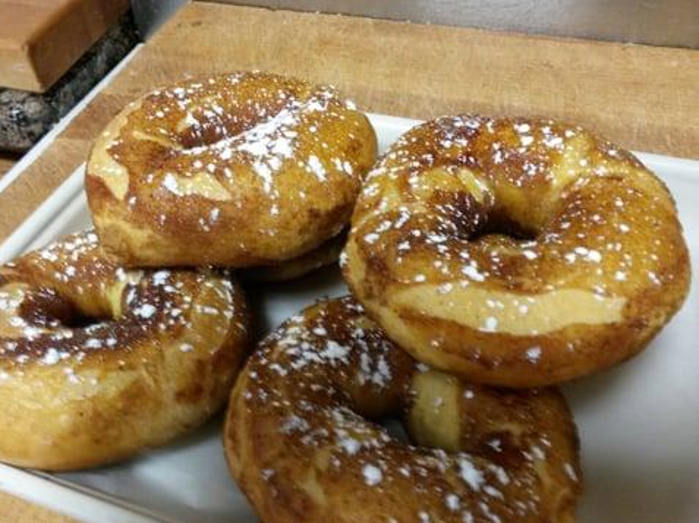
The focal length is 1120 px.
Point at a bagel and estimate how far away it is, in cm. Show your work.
Pixel: (515, 251)
Opposite edges: (350, 230), (688, 274)
Size in pixels = sqrt((688 - 350)**2 + (274 - 230)**2) = 341 px
Real size ~ 10.8 cm
Depth = focal length * real size / size in pixels = 1120 * 10.8 / 341 = 35.5 cm
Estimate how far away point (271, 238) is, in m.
0.390
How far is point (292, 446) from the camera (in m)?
0.346
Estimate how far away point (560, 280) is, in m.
0.343
